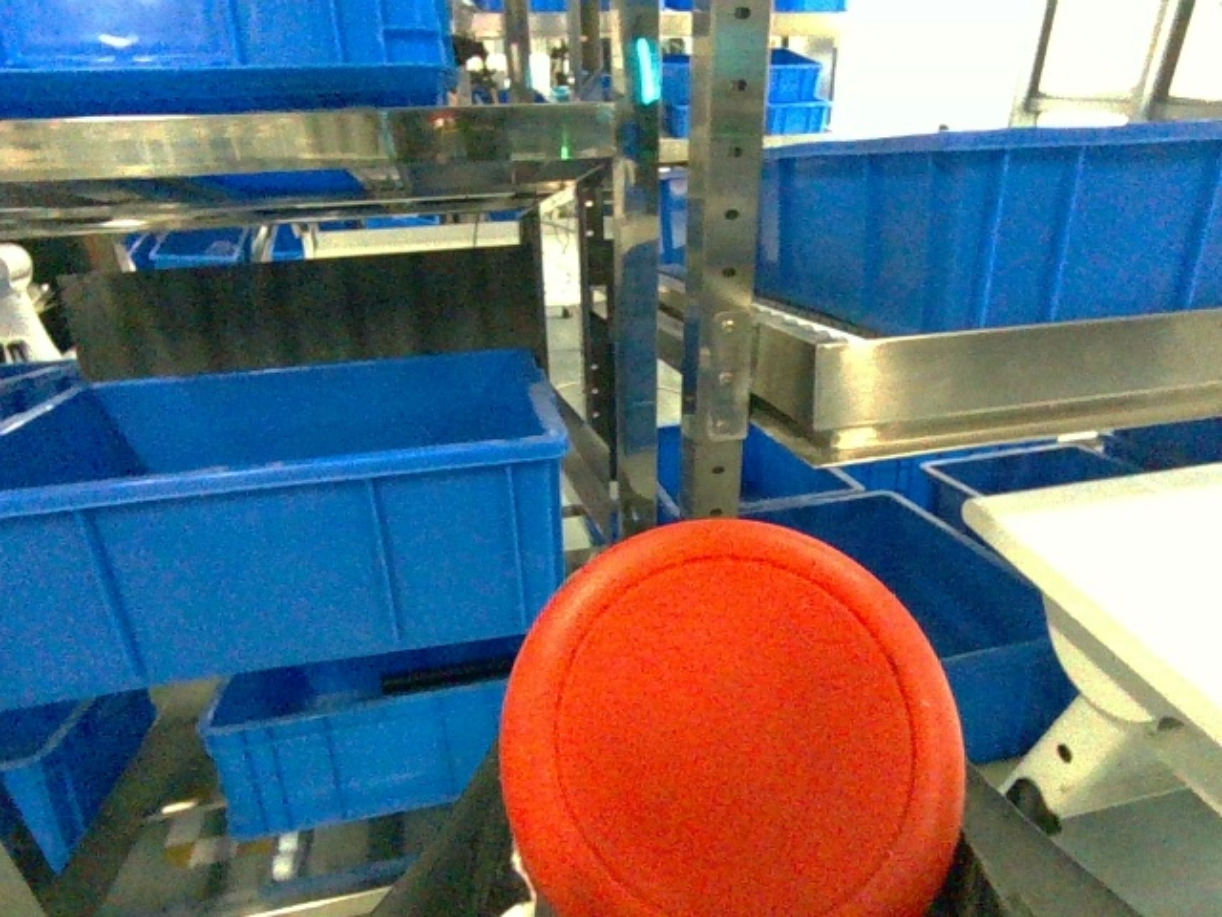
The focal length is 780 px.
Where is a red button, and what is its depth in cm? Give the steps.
Pixel: (736, 736)
Edges: (503, 717), (959, 717)
Apparent size = 959 - 503 = 456 px
Physical size ≈ 4.0 cm
Depth = focal length × physical size / apparent size = 780 × 4.0 / 456 = 6.8 cm
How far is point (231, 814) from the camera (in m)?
0.884
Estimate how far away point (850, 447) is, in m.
0.638
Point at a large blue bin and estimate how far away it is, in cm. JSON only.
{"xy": [289, 518], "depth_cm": 52.5}
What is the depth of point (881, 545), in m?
1.229
